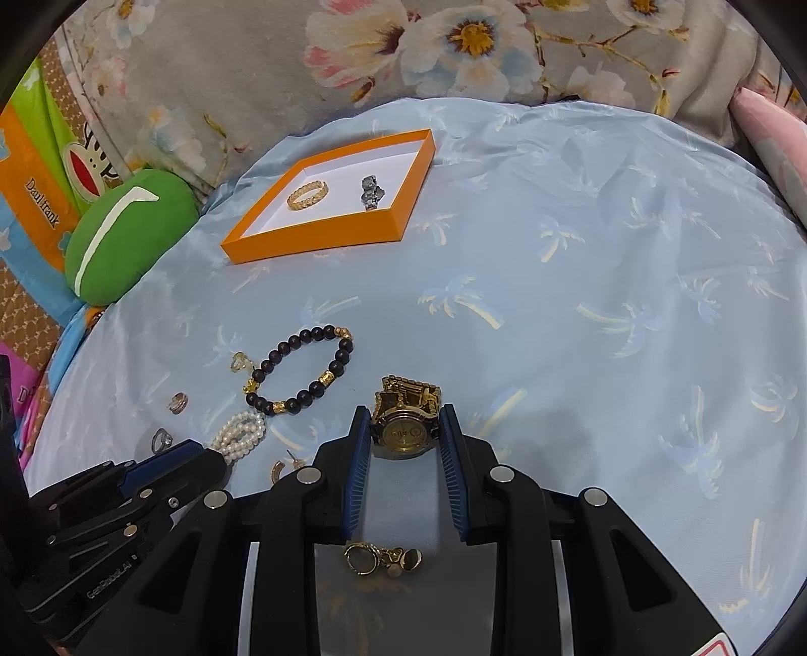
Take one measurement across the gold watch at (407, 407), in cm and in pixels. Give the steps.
Real span: about 3.4 cm
Endpoints: (398, 458), (412, 380)
Span in pixels = sqrt((412 - 398)^2 + (458 - 380)^2) = 79 px
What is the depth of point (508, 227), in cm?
21.9
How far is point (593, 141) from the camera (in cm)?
26.1
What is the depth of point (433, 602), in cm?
8.4
